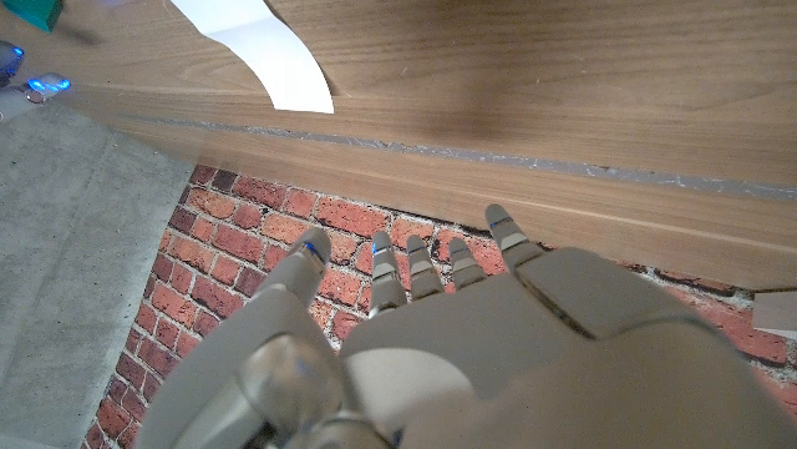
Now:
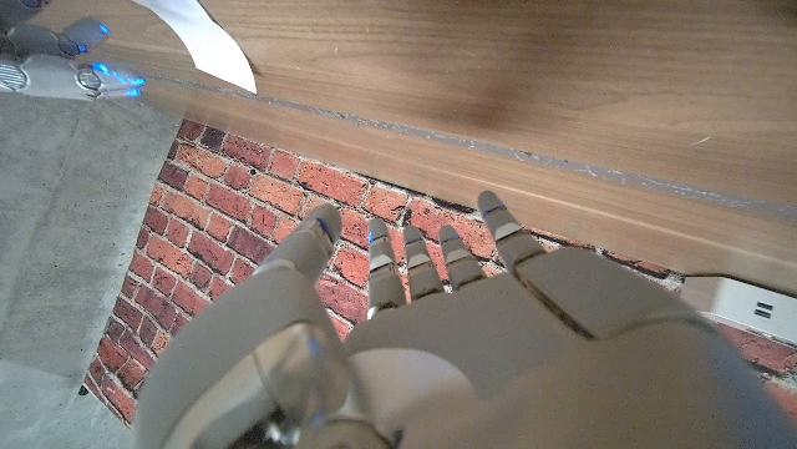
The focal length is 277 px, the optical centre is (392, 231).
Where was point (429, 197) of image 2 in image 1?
[456, 225]
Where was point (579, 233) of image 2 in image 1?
[626, 252]
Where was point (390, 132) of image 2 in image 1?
[432, 157]
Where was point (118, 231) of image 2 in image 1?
[126, 281]
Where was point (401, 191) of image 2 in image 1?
[427, 221]
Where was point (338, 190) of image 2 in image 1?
[359, 224]
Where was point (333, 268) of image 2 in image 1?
[357, 307]
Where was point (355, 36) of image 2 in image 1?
[428, 52]
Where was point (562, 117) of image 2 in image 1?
[659, 120]
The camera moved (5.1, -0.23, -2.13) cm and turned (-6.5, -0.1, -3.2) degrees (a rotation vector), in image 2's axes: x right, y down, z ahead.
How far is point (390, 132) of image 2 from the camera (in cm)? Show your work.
Match in image 1: (432, 157)
Lens distortion: small, but non-square pixels can throw off triangulation
Depth by eye ≈ 30.7 cm
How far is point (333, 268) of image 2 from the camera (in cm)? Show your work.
Match in image 1: (357, 307)
Lens distortion: small
Without the rotation = (357, 307) rotated by (6.5, 0.1, 3.2) degrees = (355, 272)
Disparity in x = 355 - 333 = 22 px
Pixels from centre = 355 - 392 = -37 px
Depth = (focal length * move right - pixels from centre * move ahead) / disparity = (277 * 5.1 - (-37) * (-2.13)) / 22 = (1412.7 - 78.81) / 22 = 1333.89 / 22 = 60.6 cm
